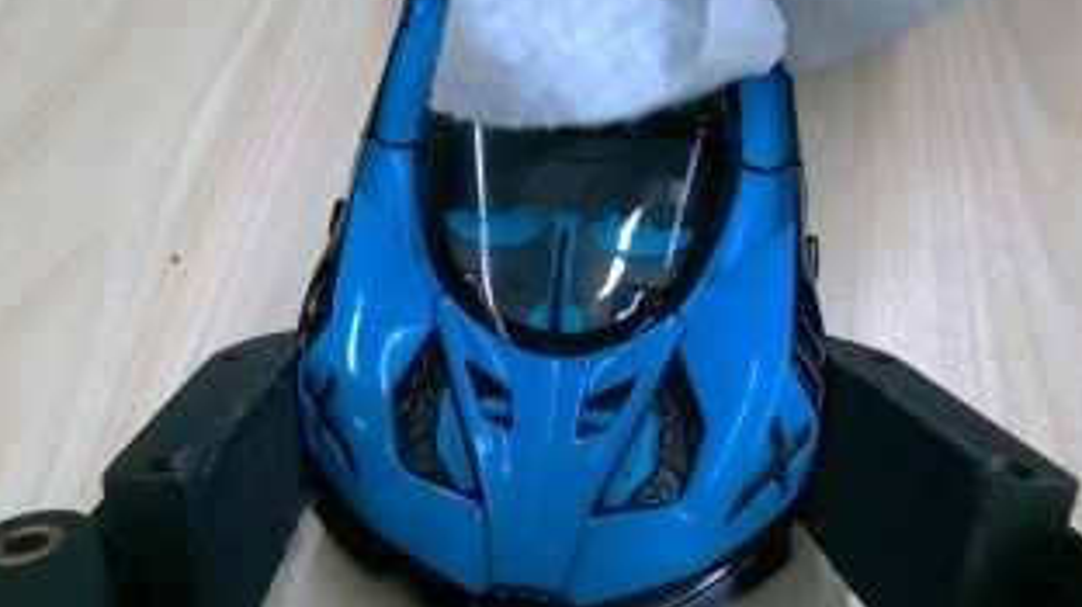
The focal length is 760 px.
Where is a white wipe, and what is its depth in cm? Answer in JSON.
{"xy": [615, 12], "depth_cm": 8.1}
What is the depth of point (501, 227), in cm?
9.2
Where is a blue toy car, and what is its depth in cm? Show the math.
Location: (563, 345)
Edge pixels: (321, 269), (820, 403)
Size in pixels = sqrt((820 - 321)^2 + (403 - 269)^2) = 517 px
Real size ≈ 5.9 cm
Depth = focal length * real size / size in pixels = 760 * 5.9 / 517 = 8.7 cm
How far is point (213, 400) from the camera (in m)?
0.074
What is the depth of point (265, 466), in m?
0.077
